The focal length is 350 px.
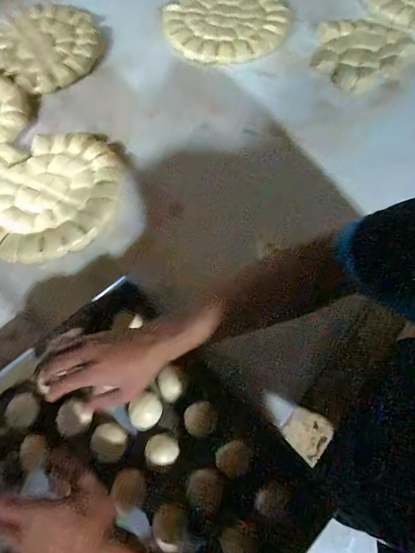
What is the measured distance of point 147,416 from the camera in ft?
1.629

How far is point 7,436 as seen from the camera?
1.589ft

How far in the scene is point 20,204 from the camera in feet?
2.040

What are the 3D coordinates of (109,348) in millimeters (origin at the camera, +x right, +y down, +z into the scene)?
(-115, 85, 404)

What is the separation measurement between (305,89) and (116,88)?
434 millimetres

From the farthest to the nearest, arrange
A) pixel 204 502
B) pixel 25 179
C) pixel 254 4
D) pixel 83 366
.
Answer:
1. pixel 254 4
2. pixel 25 179
3. pixel 204 502
4. pixel 83 366

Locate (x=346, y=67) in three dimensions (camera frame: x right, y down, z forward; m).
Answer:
(0.305, -0.460, 0.796)

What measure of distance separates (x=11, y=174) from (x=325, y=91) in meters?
0.708

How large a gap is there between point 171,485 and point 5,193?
56.7cm

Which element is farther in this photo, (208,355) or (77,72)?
(77,72)

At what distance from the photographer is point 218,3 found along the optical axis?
0.858m

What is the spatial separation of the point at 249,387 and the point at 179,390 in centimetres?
10.9

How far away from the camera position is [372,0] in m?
0.854

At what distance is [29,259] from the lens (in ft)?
1.889

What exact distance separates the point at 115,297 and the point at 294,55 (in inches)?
25.79

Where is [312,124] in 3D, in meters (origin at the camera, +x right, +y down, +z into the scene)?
(0.261, -0.381, 0.897)

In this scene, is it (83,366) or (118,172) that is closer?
(83,366)

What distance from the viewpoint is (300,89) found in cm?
82.5

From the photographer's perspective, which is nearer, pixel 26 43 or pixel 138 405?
pixel 138 405

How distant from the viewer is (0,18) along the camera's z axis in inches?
32.63

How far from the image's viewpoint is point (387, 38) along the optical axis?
0.827 meters

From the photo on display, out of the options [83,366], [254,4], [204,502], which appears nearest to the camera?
[83,366]

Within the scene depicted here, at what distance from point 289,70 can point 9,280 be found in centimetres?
72.8
